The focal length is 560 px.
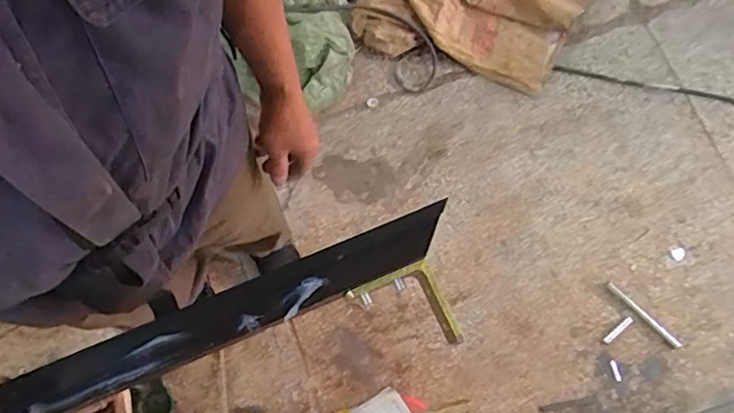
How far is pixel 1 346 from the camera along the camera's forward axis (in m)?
1.281

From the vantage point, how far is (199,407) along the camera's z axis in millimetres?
1287

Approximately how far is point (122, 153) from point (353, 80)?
130.5 centimetres

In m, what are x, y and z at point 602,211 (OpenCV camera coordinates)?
(0.609, 0.014, 1.554)

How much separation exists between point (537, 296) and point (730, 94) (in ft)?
2.886

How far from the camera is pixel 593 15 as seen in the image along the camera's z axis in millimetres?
1723

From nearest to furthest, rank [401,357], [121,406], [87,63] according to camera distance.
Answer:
[87,63], [121,406], [401,357]

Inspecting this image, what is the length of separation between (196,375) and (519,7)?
4.429 ft

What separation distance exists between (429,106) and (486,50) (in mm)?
254

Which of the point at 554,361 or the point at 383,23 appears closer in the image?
the point at 554,361

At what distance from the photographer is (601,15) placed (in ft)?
5.653

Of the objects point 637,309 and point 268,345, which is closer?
point 268,345

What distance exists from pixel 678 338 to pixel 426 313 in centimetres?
60.2

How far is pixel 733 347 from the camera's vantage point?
1.461m

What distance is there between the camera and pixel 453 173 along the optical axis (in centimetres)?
151.6

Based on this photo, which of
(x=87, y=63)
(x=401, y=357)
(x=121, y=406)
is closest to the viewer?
(x=87, y=63)

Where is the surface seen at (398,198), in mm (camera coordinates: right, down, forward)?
(77, -20, 1491)

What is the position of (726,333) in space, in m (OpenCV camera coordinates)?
(0.856, 0.306, 1.460)

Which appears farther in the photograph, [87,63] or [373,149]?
[373,149]

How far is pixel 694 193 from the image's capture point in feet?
5.351

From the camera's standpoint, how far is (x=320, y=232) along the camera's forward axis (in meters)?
1.448

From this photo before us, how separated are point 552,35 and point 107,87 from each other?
1.612 metres

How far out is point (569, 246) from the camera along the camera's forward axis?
5.053 ft
